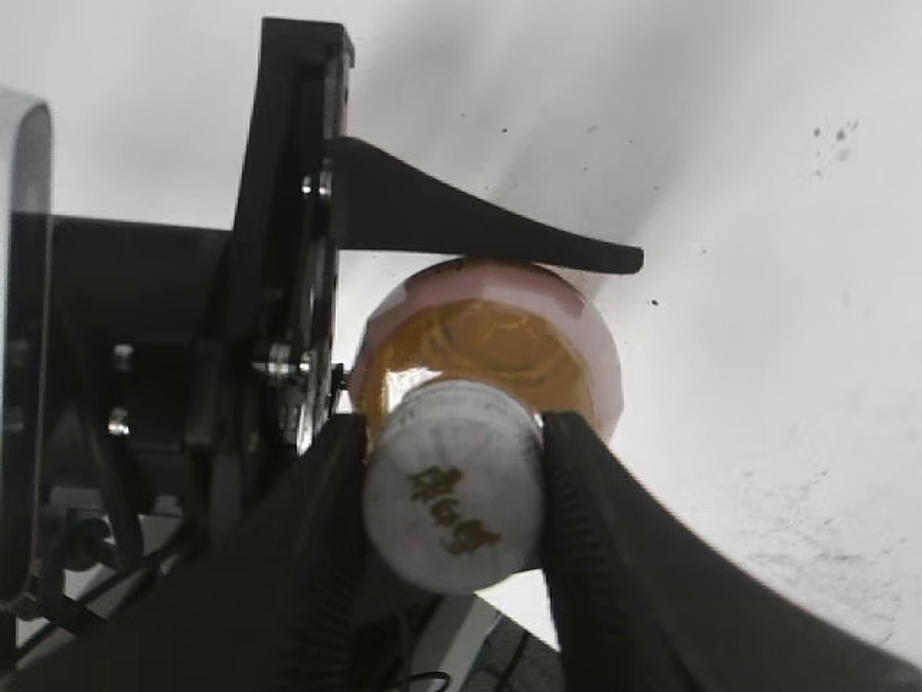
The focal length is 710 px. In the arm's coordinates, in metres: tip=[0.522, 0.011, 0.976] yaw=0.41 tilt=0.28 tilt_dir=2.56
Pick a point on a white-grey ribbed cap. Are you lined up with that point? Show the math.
White-grey ribbed cap: at (454, 498)
Where the gripper would land: (458, 467)
Error right in the image ≈ 0.001 m
Error up in the image ≈ 0.003 m
Image right, in the arm's axes = (cos(yaw), sin(yaw)) = (cos(0.41), sin(0.41)) = (0.917, 0.399)
Image up, in the arm's axes = (-sin(yaw), cos(yaw)) = (-0.399, 0.917)
Move = error right × image right + error up × image up = 0.001 × (0.917, 0.399) + 0.003 × (-0.399, 0.917) = (0.000, 0.003) m
Goal = tip + move = (0.522, 0.011) + (0.000, 0.003) = (0.522, 0.014) m
Length of the move = √(0.000² + 0.003²) = 0.003 m
Lined up (within 0.02 m)? 0.003 < 0.02, so yes
